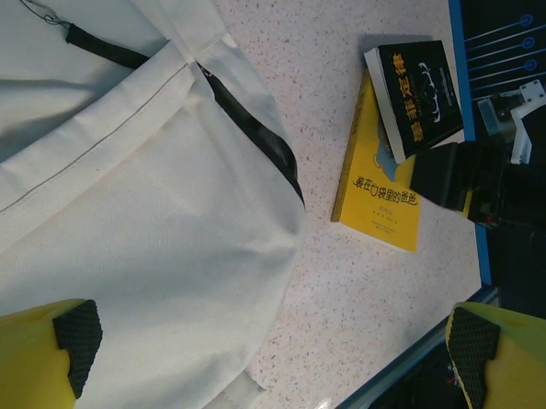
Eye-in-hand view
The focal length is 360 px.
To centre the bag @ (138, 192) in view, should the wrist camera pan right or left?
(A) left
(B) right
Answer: (A)
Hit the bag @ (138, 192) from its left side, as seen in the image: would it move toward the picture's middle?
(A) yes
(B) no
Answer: (A)
